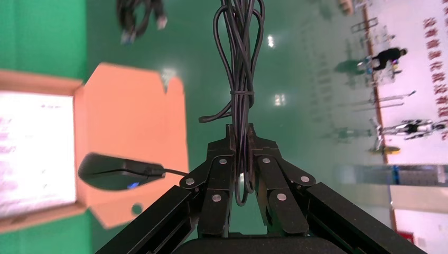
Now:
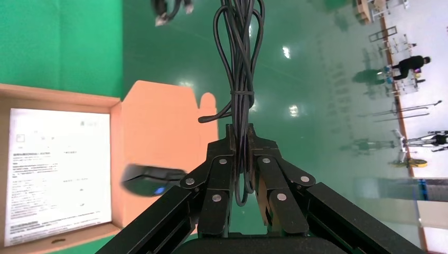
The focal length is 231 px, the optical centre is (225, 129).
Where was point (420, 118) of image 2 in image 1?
[396, 108]
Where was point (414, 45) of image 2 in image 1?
[393, 37]
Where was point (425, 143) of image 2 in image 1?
[398, 132]
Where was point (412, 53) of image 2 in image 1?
[390, 44]
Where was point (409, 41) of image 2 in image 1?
[388, 32]
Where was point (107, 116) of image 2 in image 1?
[70, 98]
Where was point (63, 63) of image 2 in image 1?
[20, 43]
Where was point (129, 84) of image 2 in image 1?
[92, 66]
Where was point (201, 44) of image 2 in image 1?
[172, 28]
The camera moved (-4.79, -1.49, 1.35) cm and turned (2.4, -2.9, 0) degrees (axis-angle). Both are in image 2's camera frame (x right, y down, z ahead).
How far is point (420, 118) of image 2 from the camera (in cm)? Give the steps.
Match in image 1: (396, 108)
Lens distortion: small
Corrected for the turn = (396, 108) rotated by (-2.4, 2.9, 0) degrees = (414, 117)
Disparity in x = 414 - 420 = -6 px, too small to triangulate
Estimated depth ≈ 343.5 cm
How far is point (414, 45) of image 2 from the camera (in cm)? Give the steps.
Match in image 1: (393, 37)
Lens distortion: small
Corrected for the turn = (393, 37) rotated by (-2.4, 2.9, 0) degrees = (409, 45)
Disparity in x = 409 - 414 = -5 px, too small to triangulate
Estimated depth ≈ 349.6 cm
